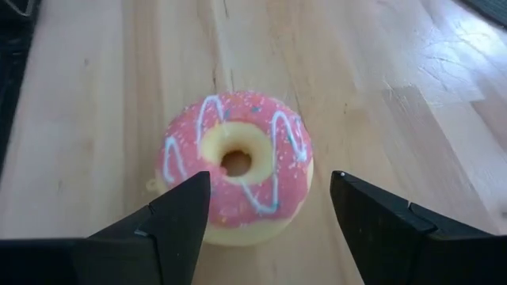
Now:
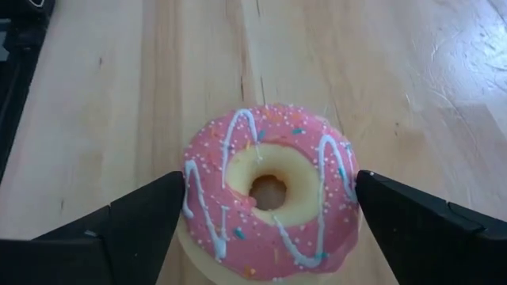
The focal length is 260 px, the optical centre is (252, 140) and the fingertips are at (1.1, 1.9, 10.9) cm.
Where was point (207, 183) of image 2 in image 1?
[185, 154]
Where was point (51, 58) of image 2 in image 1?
[39, 62]
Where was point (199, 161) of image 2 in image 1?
[177, 138]
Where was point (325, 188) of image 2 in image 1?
[277, 152]
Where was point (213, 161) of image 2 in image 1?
[189, 138]
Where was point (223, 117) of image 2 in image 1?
[196, 103]
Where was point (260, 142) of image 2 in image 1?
[225, 120]
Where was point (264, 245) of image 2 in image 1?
[232, 201]
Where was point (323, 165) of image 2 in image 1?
[275, 134]
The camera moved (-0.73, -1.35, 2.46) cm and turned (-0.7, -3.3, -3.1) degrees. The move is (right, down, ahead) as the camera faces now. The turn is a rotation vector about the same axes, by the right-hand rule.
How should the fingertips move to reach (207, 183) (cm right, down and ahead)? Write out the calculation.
In image 1: (185, 154)
Lens distortion: small
With the camera's turn undone = (185, 154) rotated by (0.7, 3.3, 3.1) degrees = (200, 147)
Parallax in y = 147 − 183 = -36 px
Pixels from centre = 147 − 140 = 7 px
Depth = (focal length × move down − pixels from centre × move ahead) ÷ parallax = (260 × (-1.35) − 7 × 2.46) ÷ (-36) = (-351 − 17.22) ÷ (-36) = -368.22 ÷ (-36) = 10.2 cm
Right of the camera = (x − centre x) × depth ÷ focal length = (207 − 252) × 10.2 ÷ 260 = -1.8 cm
Down from the camera = (y − centre y) × depth ÷ focal length = (183 − 140) × 10.2 ÷ 260 = 1.7 cm
From the fingertips = (right, down, depth) − fingertips = (-1.8, 1.7, 10.2) − (1.1, 1.9, 10.9) = (-2.9, -0.2, -0.7) cm
Would the fingertips close on that exact spot? maybe
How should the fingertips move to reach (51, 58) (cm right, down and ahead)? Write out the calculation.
In image 1: (39, 62)
Lens distortion: small
With the camera's turn undone = (39, 62) rotated by (0.7, 3.3, 3.1) degrees = (67, 51)
Parallax in x = 67 − 51 = 16 px
Pixels from centre = 67 − 252 = -185 px
Depth = (focal length × move right − pixels from centre × move ahead) ÷ parallax = (260 × (-0.73) − (-185) × 2.46) ÷ 16 = (-189.8 − (-455.1)) ÷ 16 = 265.3 ÷ 16 = 16.6 cm
Right of the camera ≈ -13.0 cm
Down from the camera ≈ -5.3 cm
From the fingertips = (right, down, depth) − fingertips = (-13.0, -5.3, 16.6) − (1.1, 1.9, 10.9) = (-14.1, -7.2, 5.7) cm
Would the fingertips close on that exact spot? no
